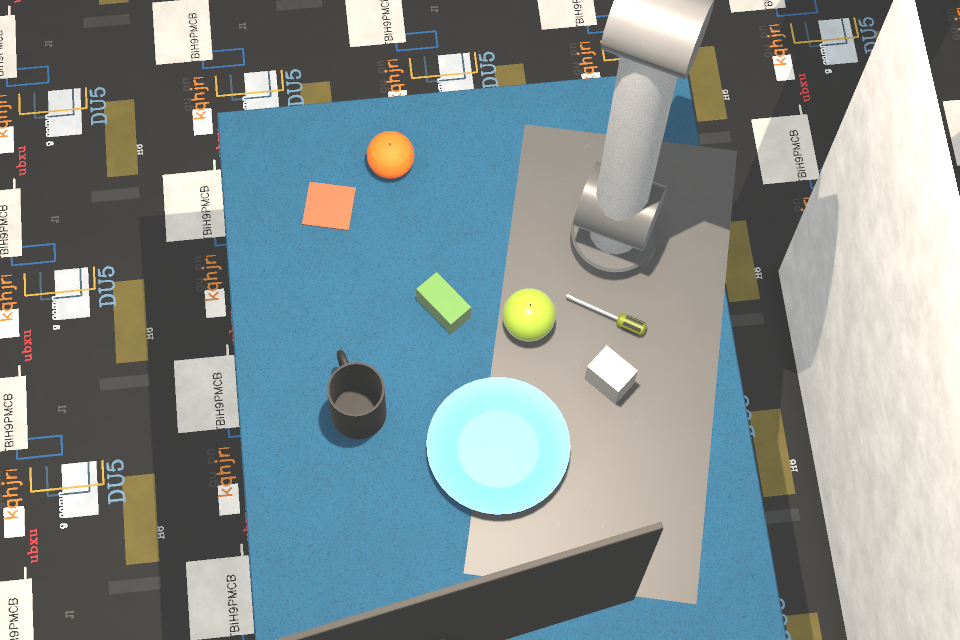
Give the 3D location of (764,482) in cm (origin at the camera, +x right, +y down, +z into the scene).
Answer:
(53.5, 30.6, 357.4)

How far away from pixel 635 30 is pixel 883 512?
1.26 meters

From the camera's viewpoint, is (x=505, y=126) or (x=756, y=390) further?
(x=756, y=390)

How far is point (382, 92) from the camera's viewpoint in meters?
3.86

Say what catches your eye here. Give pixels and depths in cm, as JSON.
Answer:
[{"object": "tile", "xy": [329, 206], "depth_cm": 278.9}, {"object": "plate", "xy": [498, 445], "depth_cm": 265.8}]

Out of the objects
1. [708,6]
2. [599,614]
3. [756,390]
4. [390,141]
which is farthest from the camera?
[756,390]

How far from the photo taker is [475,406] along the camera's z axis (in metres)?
2.67

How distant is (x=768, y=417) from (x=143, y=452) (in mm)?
1185

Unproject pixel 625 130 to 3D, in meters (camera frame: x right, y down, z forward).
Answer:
(0.182, -0.238, 2.382)

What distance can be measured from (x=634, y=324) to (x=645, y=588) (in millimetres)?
379

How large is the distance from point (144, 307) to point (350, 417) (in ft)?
3.98

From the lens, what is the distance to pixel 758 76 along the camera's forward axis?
3.89 m

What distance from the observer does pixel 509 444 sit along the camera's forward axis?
2659 millimetres

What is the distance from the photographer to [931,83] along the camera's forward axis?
2701mm

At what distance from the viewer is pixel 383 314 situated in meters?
2.73

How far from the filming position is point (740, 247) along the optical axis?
3.75 m

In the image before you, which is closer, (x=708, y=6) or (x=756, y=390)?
(x=708, y=6)

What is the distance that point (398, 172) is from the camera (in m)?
2.77
